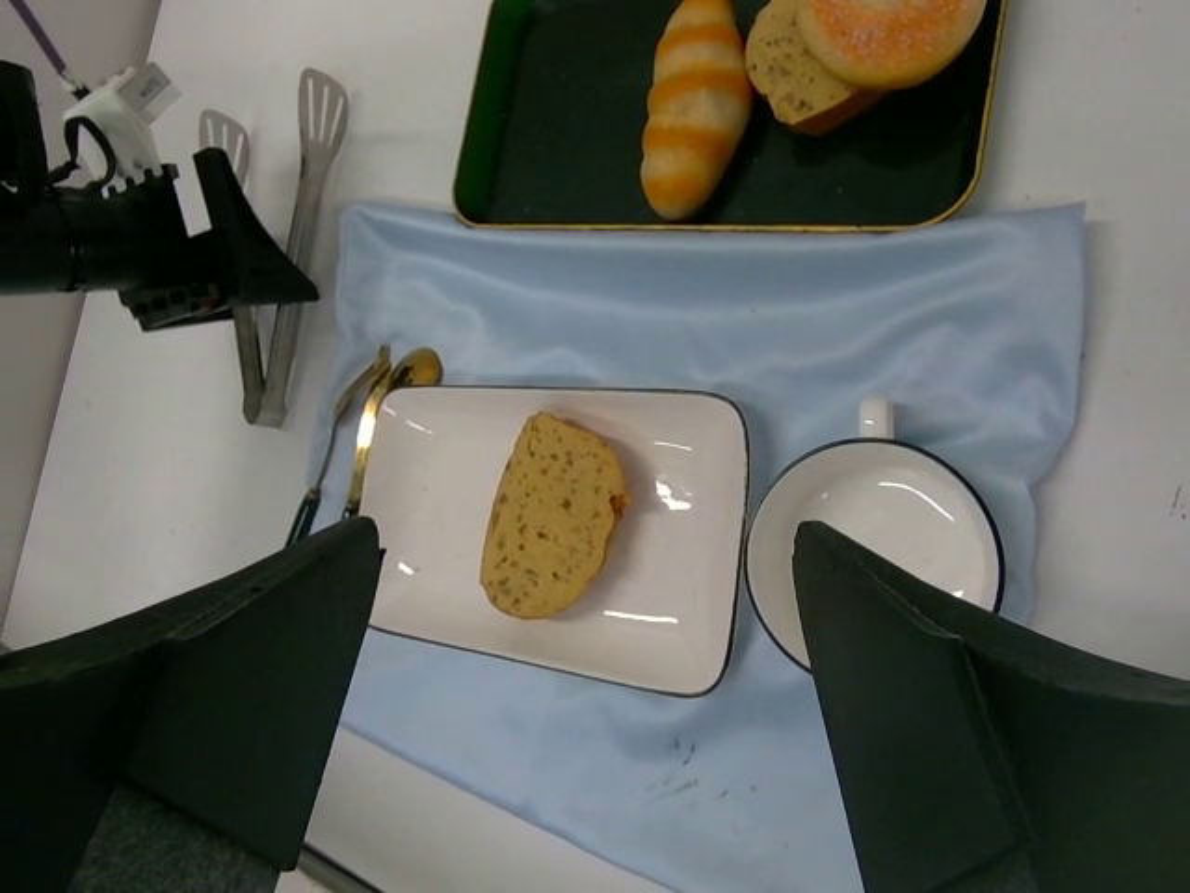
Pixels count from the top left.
Q1. Where should a text box go to avoid covering the blue cloth seen at (952,317), left or right?
A1. left

Q2. Would the right arm have the shorter reach to the blue cloth seen at (952,317), if arms stood at the photo's left and right edges?
A2. yes

